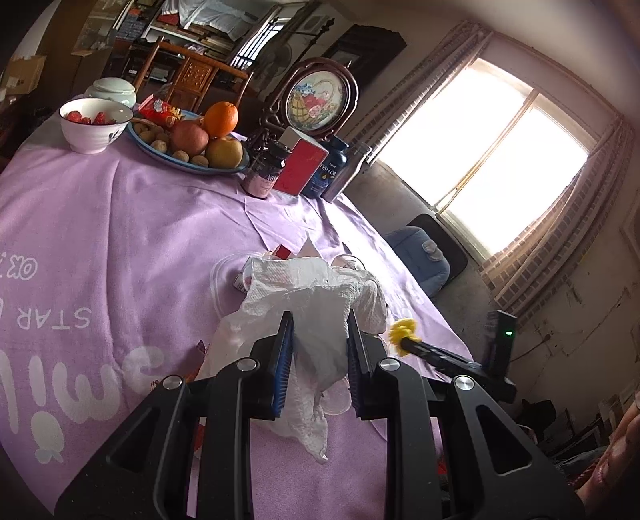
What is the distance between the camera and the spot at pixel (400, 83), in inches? 48.8 in
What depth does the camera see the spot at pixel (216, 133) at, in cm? 41.9 cm
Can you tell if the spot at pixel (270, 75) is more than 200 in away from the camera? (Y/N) N
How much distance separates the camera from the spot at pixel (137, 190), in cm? 27.4 cm
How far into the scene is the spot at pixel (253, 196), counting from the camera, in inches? 18.8 in
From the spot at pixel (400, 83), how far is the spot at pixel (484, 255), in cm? 116.9 cm
